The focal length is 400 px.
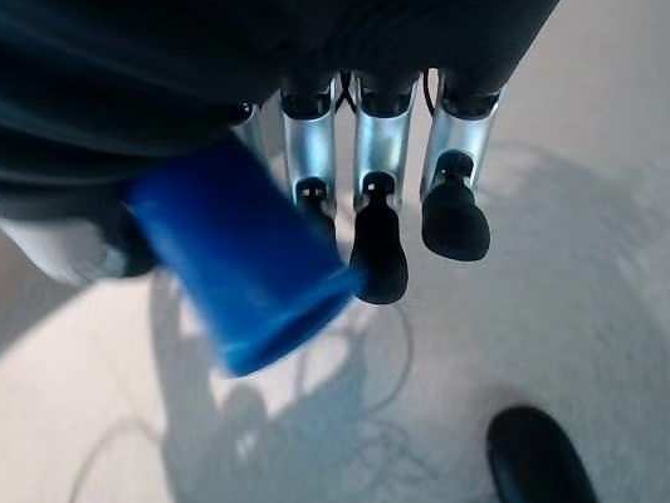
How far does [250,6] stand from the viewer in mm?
50

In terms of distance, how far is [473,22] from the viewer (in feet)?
0.236

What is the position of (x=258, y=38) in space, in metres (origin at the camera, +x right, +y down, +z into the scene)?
(-0.011, -0.029, 0.057)

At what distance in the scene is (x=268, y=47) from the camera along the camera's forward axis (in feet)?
0.195

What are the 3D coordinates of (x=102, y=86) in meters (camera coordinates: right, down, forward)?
(-0.030, -0.021, 0.053)

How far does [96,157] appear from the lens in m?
0.064

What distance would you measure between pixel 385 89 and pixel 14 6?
0.083 meters

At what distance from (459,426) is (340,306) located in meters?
0.390

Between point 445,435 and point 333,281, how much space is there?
1.327 feet

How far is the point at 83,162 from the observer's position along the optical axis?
64mm

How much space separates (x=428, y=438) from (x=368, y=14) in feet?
1.418

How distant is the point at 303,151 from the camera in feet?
0.448

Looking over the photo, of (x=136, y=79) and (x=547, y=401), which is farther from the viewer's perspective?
(x=547, y=401)

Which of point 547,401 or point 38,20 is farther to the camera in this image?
point 547,401

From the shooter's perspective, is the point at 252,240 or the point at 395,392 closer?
the point at 252,240

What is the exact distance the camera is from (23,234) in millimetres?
81

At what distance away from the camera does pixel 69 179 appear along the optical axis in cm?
6.5

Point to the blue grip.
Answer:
(238, 264)
